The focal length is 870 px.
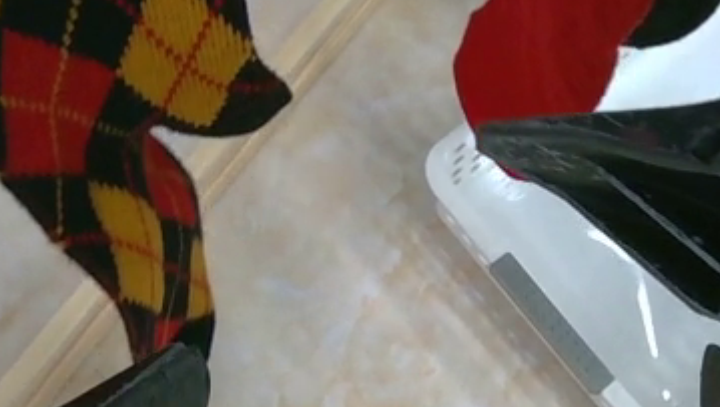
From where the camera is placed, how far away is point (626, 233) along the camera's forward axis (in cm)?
21.9

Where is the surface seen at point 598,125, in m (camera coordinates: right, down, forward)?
(0.055, -0.018, 0.194)

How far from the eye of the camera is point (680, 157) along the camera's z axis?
0.562 ft

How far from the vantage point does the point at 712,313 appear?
209mm

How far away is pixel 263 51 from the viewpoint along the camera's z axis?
54.9 cm

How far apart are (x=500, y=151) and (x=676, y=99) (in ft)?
1.142

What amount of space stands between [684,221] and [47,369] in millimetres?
356

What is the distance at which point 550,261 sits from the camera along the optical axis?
0.497 m

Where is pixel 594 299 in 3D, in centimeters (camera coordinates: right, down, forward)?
(13.6, 5.6, 48.9)

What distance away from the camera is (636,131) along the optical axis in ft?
0.606

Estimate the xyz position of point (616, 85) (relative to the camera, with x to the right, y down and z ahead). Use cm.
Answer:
(16.1, -7.4, 53.2)

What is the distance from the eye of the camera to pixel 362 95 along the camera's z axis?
537 millimetres

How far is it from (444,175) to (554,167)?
21.3 cm

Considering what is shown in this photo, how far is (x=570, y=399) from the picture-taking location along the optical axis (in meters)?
0.473

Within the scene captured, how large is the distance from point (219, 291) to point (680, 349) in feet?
0.870

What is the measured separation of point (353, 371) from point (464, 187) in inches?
4.85

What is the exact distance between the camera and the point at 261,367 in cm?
48.4

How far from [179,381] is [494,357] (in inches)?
14.32
